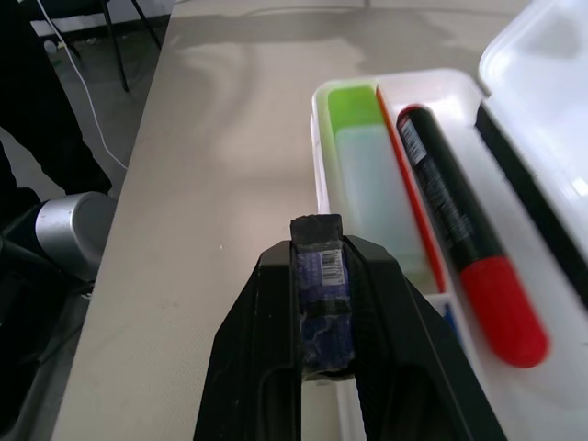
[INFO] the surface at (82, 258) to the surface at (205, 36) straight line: 22 centimeters.
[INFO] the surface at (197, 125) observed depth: 22 centimeters.
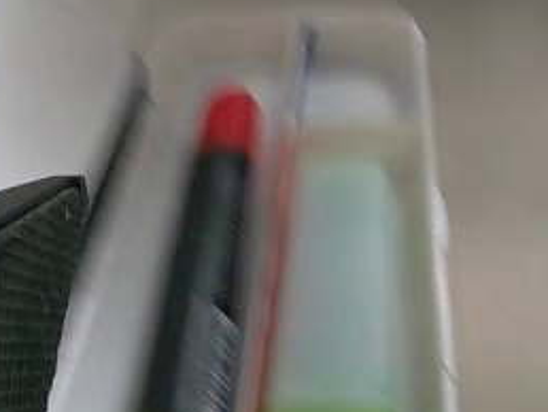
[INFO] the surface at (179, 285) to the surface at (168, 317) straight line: 1 centimeter.
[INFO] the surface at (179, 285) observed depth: 18 centimeters.
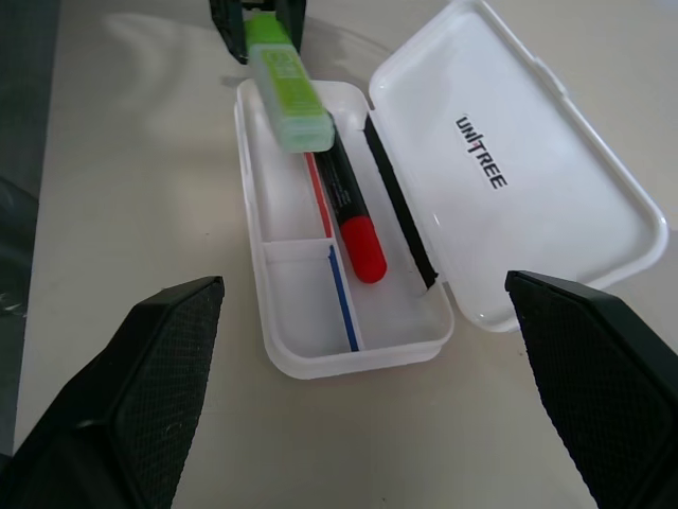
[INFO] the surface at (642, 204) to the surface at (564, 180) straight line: 3 centimeters.
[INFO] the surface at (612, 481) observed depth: 6 centimeters.
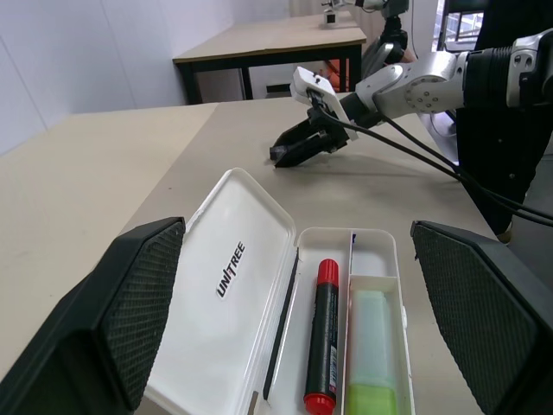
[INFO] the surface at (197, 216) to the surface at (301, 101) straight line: 23 centimeters.
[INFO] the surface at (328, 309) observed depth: 24 centimeters.
